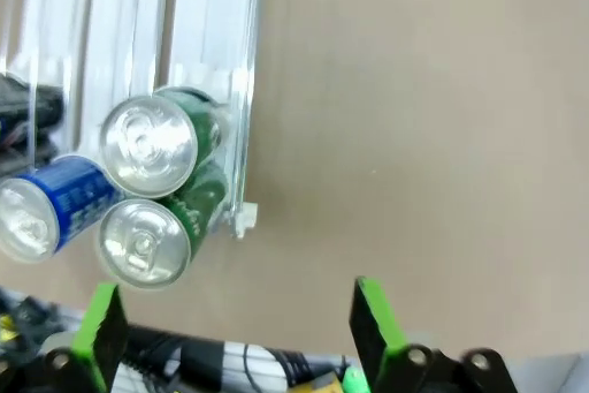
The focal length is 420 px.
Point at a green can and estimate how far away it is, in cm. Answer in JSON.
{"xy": [157, 137], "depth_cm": 19.7}
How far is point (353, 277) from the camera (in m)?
0.348
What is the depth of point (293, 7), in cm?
31.6
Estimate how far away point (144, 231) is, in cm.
20.6
